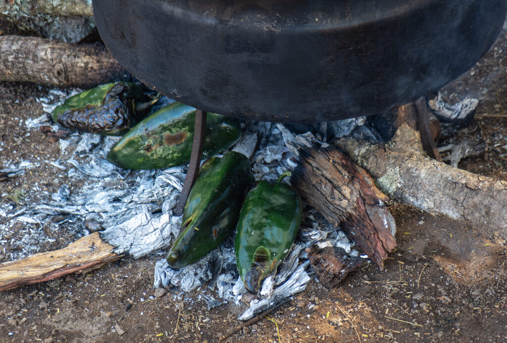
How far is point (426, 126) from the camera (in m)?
2.516
